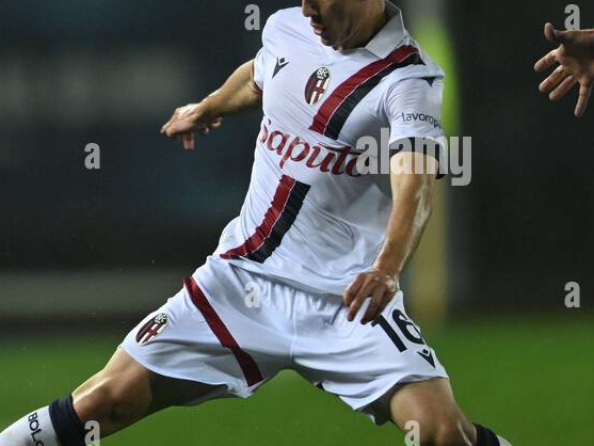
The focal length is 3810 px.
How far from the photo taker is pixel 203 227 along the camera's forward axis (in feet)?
123

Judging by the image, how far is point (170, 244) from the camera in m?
37.5

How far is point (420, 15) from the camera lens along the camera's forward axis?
40.0 metres

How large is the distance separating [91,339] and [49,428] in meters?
23.6

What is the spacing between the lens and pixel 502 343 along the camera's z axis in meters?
32.6

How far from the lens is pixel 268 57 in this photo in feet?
35.3

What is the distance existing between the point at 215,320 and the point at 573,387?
1366cm

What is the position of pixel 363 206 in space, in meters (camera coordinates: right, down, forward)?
(0.18, -0.05, 10.65)

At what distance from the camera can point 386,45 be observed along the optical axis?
10425 mm

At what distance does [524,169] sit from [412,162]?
34.1m

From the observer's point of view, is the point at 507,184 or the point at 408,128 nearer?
the point at 408,128

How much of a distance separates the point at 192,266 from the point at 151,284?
75.8 inches

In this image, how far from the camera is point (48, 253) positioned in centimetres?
3828

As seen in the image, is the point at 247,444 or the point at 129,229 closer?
the point at 247,444

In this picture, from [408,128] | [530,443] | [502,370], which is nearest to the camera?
[408,128]

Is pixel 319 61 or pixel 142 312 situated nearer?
pixel 319 61

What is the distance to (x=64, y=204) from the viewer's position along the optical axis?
125 feet

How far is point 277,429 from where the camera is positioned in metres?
20.5

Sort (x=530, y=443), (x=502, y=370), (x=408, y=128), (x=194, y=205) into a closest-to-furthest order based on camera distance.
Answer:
(x=408, y=128)
(x=530, y=443)
(x=502, y=370)
(x=194, y=205)

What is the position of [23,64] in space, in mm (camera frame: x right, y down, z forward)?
(-2780, -1614, 38878)

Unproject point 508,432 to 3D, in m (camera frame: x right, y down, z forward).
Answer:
(1.05, 1.05, 18.97)

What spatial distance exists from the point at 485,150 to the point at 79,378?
1937 cm

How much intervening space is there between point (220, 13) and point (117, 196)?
2311mm
